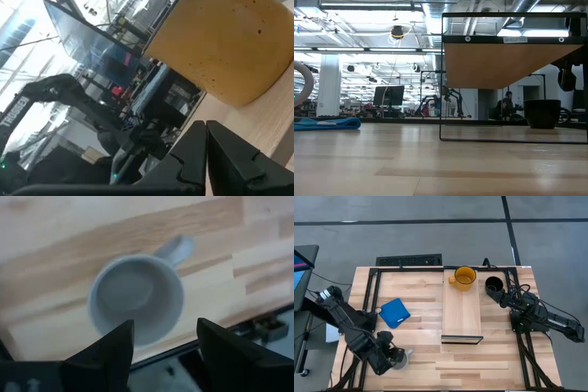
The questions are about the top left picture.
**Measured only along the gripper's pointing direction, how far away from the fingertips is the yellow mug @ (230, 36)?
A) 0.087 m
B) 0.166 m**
A

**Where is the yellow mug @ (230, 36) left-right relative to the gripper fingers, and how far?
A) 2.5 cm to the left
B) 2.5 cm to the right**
B

